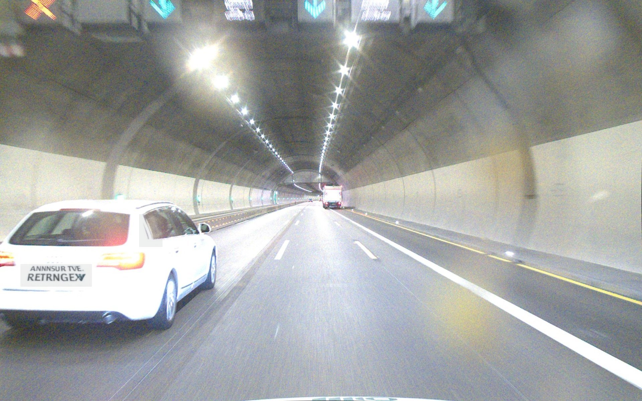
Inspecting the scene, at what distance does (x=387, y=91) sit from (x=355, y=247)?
11355 mm

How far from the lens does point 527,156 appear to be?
656 inches

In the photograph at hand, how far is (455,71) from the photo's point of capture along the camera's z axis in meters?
18.3

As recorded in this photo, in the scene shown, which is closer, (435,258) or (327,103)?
(435,258)

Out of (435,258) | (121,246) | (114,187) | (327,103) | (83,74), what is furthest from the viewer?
(327,103)

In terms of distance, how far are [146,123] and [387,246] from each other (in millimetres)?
15192

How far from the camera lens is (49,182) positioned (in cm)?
2047

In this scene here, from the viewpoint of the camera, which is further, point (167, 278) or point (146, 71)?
point (146, 71)

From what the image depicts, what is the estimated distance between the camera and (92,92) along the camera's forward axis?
20125 millimetres

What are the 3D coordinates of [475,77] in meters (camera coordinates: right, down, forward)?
(4.82, -3.70, 17.45)

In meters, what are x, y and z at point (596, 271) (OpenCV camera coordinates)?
(5.69, 1.49, 11.37)

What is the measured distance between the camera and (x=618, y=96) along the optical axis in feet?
37.6

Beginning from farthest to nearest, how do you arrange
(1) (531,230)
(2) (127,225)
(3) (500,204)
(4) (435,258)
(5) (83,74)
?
(3) (500,204), (5) (83,74), (1) (531,230), (4) (435,258), (2) (127,225)

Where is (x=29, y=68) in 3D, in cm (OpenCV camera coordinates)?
(-875, -363, 1594)

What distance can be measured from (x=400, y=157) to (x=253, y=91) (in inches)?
429

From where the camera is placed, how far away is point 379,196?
54.6 meters

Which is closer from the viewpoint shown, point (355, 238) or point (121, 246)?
point (121, 246)

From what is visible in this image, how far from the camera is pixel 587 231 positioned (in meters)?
13.3

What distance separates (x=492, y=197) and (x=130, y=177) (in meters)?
19.1

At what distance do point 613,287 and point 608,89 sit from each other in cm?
452

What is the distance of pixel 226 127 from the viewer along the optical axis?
41476mm

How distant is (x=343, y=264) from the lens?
12898 mm

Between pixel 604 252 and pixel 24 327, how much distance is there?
11.9 m
